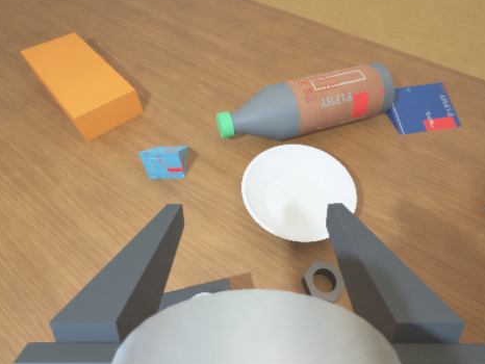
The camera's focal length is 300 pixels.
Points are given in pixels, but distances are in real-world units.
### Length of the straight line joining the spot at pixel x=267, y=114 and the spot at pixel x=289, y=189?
Approx. 9 cm.

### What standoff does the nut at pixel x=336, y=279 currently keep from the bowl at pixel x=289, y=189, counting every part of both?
Approx. 2 cm.

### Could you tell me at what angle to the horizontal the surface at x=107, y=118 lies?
Approx. 90 degrees.

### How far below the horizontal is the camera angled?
Approx. 56 degrees.

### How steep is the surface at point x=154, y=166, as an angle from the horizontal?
Approx. 90 degrees.

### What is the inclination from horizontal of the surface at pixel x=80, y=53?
Approx. 0 degrees.

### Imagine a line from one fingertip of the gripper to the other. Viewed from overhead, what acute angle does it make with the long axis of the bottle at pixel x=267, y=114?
Approx. 20 degrees.

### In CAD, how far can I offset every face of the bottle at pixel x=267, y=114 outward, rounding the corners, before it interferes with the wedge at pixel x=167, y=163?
Approx. 4 cm.

